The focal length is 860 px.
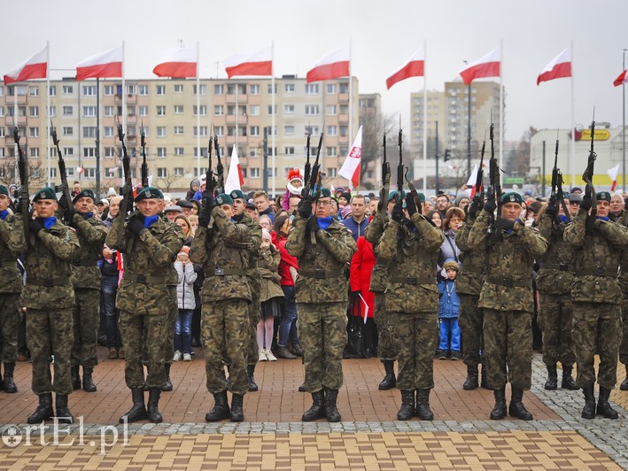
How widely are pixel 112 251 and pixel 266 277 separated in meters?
2.26

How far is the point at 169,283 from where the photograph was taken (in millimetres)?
9338

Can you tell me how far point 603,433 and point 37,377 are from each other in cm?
565

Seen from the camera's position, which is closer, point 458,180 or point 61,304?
point 61,304

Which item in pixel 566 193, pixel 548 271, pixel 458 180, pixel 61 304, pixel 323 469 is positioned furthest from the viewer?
pixel 458 180

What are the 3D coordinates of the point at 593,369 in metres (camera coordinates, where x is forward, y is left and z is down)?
(9.09, -2.93, 1.41)

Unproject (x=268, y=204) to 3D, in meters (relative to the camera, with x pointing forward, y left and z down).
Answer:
(14.08, 0.74, -0.51)

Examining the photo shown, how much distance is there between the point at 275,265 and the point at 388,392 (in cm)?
309

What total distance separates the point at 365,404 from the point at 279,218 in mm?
4142

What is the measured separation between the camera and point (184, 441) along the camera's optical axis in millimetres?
8113

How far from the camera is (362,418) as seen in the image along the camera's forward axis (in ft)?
29.9

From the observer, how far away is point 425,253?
923 cm

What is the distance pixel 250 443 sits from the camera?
8060 millimetres

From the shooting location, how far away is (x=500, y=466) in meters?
7.35

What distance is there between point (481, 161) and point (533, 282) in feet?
12.9

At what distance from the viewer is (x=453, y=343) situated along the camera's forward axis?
42.2 ft

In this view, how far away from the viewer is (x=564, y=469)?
23.7 ft

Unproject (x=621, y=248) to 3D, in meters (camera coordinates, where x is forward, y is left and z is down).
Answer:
(9.48, -3.36, 0.14)

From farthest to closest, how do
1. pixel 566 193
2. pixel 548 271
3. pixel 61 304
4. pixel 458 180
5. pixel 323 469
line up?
pixel 458 180 → pixel 566 193 → pixel 548 271 → pixel 61 304 → pixel 323 469

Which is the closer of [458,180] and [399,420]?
[399,420]

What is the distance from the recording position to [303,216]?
9.05 m

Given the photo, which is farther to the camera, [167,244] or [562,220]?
[562,220]

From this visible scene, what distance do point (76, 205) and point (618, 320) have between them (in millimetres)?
6422
